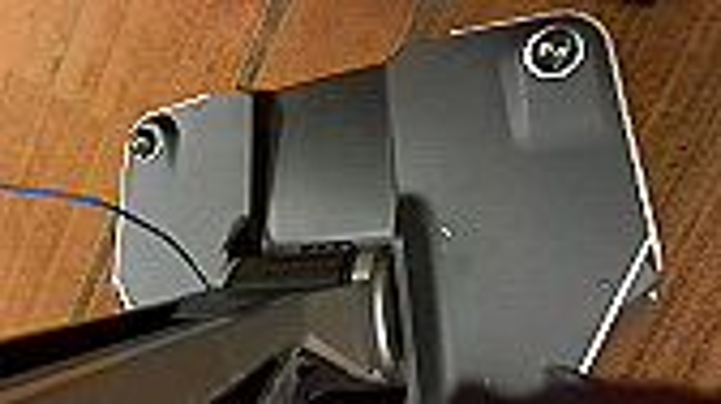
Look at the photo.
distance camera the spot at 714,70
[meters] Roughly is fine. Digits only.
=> 0.56
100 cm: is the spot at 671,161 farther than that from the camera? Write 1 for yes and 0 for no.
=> 0
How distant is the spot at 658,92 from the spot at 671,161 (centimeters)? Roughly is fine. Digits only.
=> 10
